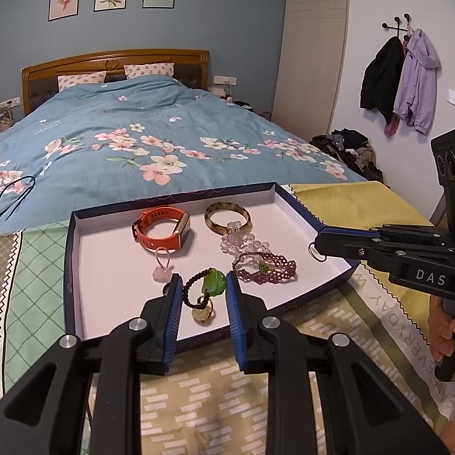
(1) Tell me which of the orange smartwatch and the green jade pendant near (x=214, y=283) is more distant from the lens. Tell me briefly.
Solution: That's the orange smartwatch.
